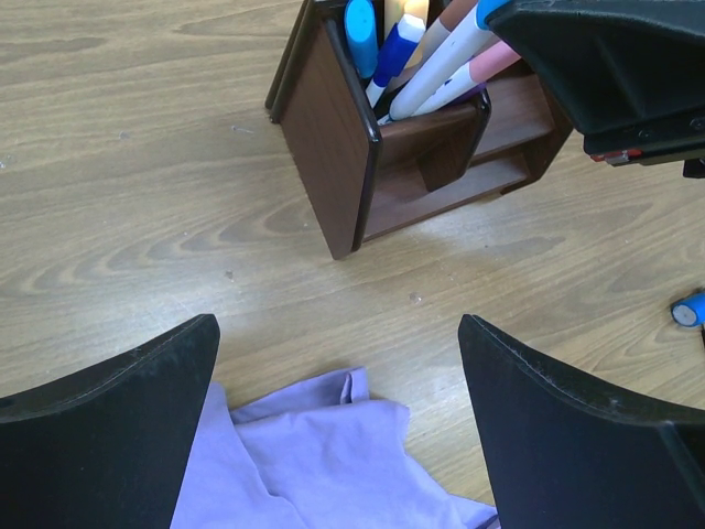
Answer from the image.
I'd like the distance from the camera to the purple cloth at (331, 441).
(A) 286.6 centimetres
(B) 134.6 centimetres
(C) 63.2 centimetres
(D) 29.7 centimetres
(D) 29.7 centimetres

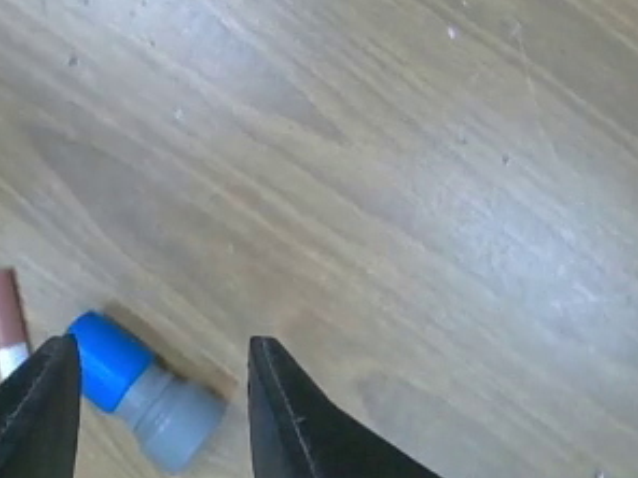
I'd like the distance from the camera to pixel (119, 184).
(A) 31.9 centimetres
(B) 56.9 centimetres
(A) 31.9 centimetres

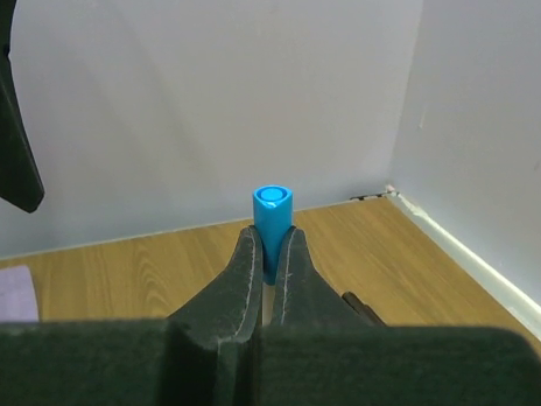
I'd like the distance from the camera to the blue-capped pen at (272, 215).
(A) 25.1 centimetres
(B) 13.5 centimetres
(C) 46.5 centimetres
(B) 13.5 centimetres

